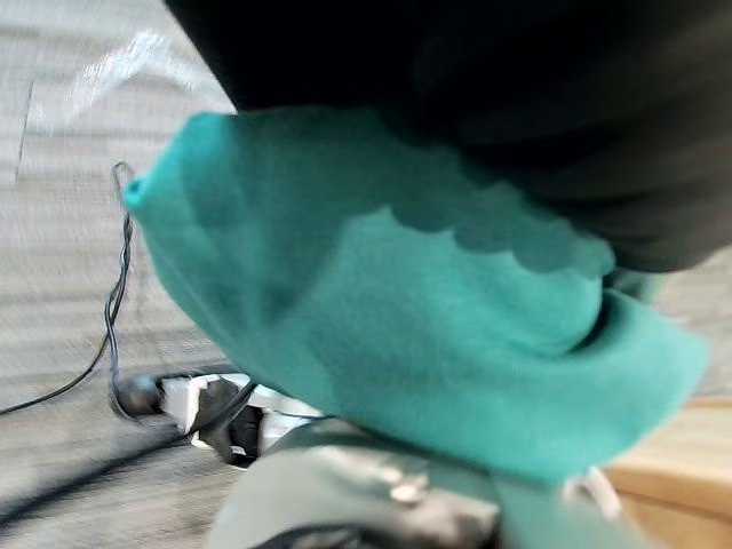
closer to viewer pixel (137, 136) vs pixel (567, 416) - Pixel (567, 416)
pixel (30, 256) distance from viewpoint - 0.617 m
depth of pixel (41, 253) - 0.625 m
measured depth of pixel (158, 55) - 0.765 m
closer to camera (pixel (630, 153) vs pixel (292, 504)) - Pixel (630, 153)
